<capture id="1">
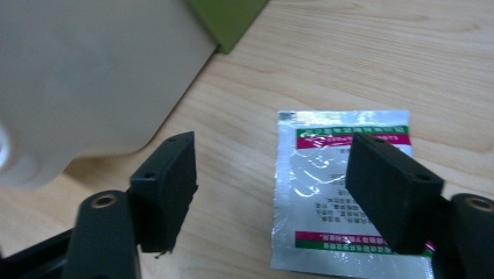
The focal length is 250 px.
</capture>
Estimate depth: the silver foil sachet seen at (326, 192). Approximately 5.0in
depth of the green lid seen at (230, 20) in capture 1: Approximately 6.7in
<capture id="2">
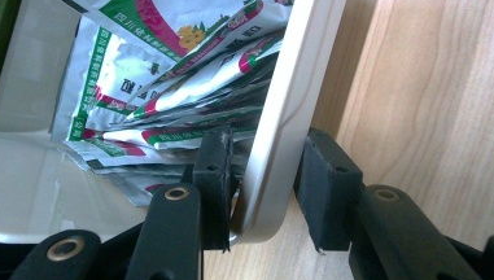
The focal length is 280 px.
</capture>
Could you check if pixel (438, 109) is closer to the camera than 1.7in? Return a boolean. False
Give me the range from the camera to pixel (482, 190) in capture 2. Approximately 3.4in
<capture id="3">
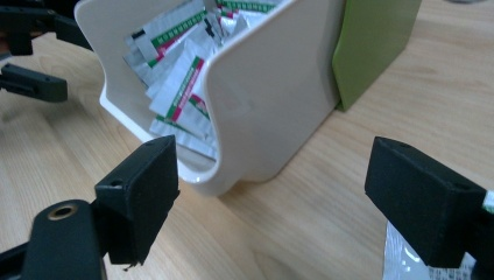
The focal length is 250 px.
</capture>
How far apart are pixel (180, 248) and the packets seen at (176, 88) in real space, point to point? Approximately 4.1in
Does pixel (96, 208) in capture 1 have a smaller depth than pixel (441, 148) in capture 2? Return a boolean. True
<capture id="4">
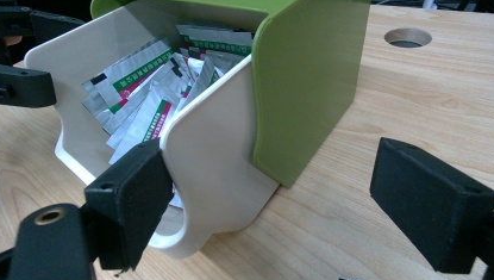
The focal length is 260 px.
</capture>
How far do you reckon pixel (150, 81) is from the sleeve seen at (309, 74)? Approximately 4.6in
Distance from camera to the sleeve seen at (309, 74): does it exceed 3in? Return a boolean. True
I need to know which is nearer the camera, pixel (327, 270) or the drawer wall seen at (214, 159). The drawer wall seen at (214, 159)
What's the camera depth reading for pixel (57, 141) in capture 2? Approximately 5.6in
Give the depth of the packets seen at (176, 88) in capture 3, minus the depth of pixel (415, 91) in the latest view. -3.2in
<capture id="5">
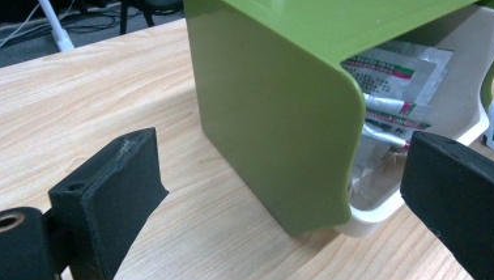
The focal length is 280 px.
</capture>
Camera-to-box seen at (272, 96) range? Approximately 5.2in
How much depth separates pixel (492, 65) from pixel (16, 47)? Approximately 52.7in
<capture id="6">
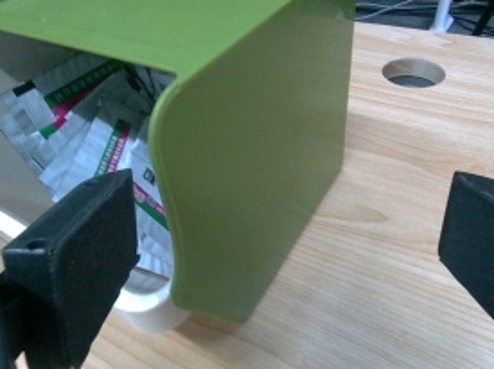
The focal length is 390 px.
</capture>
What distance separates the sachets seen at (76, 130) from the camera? Approximately 7.6in
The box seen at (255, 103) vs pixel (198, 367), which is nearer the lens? The box seen at (255, 103)
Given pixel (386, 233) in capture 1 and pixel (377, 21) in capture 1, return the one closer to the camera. Pixel (386, 233) in capture 1
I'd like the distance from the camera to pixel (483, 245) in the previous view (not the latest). Approximately 2.4in
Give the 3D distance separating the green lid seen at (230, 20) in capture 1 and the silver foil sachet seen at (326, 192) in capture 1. Approximately 5.0in
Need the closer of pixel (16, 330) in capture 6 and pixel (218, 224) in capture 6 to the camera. Pixel (16, 330) in capture 6
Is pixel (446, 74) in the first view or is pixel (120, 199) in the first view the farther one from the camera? Pixel (446, 74) in the first view
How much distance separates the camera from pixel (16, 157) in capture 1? Approximately 3.3in
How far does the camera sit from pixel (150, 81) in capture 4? Approximately 7.5in
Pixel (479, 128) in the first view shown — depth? Approximately 5.4in
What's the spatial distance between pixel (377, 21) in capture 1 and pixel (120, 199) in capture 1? Approximately 8.3in
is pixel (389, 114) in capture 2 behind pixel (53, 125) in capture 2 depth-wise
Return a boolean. False
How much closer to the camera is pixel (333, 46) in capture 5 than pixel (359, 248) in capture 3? 1.6in
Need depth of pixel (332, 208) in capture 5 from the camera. Approximately 5.1in
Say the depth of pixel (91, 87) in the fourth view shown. Approximately 6.9in
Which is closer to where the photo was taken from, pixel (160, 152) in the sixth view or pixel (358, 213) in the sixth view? Pixel (160, 152) in the sixth view
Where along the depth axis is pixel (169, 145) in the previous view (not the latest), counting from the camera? Approximately 9.5in
